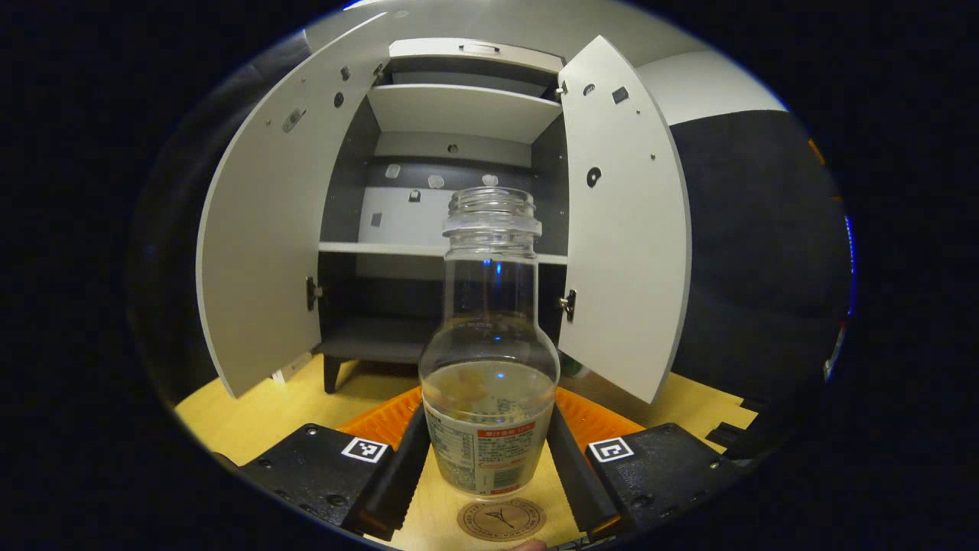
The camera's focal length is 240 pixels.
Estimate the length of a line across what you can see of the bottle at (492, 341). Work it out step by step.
Physical size ~ 5.0 cm
Endpoints: (425, 350), (545, 335)
Size in pixels = sqrt((545 - 425)**2 + (350 - 335)**2) = 121 px
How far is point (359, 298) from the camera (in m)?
0.589
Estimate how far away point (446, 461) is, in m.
0.089
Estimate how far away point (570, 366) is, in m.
0.519
